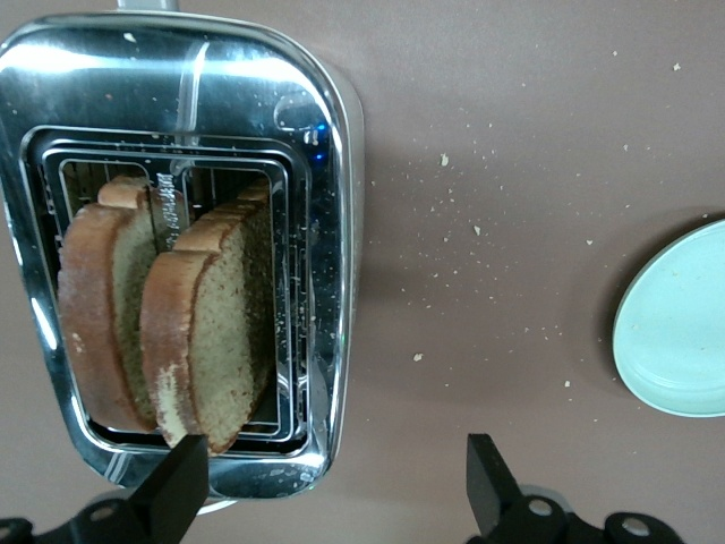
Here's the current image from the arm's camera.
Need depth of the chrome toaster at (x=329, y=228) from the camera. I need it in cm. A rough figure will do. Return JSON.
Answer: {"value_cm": 19}
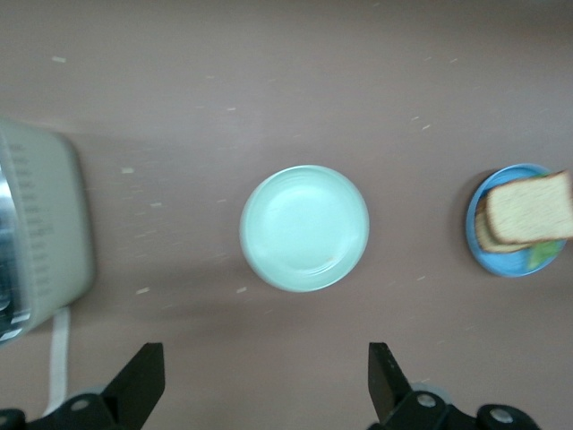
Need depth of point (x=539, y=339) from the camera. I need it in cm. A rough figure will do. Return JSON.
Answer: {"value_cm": 66}
